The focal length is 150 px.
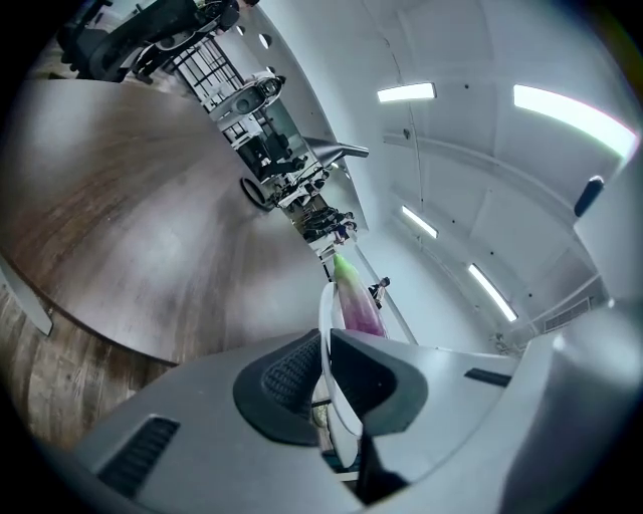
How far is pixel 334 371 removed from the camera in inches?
3.71

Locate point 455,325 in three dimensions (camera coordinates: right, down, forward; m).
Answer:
(3.206, 1.698, 2.804)

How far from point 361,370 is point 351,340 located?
18 mm

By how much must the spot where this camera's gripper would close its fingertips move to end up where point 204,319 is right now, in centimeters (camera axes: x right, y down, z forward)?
(-15.6, 2.6, 4.3)

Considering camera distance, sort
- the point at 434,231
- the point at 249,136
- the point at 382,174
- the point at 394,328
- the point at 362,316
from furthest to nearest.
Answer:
1. the point at 382,174
2. the point at 394,328
3. the point at 434,231
4. the point at 249,136
5. the point at 362,316

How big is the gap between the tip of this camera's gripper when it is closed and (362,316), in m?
0.031

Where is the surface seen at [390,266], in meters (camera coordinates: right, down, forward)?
(1.985, 0.313, 4.287)

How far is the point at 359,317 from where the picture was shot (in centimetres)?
12.6

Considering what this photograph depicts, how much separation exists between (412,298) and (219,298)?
4.333 meters

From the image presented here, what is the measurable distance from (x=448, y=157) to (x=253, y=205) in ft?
11.100

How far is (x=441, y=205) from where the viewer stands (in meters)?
2.853

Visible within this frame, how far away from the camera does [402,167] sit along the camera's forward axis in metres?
3.341

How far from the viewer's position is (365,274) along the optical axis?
4.447 meters

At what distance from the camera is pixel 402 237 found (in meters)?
4.642

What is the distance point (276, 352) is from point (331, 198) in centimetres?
574.5

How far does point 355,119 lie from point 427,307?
16.234 ft

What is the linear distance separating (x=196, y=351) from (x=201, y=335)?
2.1 cm

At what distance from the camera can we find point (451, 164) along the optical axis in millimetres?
2052

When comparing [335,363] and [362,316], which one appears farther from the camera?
[362,316]

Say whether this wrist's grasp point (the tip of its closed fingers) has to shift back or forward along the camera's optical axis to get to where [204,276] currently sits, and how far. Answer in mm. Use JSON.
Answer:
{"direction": "forward", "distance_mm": 77}

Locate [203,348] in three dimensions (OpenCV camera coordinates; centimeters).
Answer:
(-13.6, 10.6, 13.0)

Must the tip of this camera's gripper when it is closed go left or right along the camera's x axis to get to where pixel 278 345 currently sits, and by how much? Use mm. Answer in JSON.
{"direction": "left", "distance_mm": 34}

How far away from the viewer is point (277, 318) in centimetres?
30.4

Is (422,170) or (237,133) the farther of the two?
(422,170)

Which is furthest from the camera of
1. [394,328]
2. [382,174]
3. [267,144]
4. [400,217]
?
[400,217]

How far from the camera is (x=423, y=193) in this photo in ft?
10.523
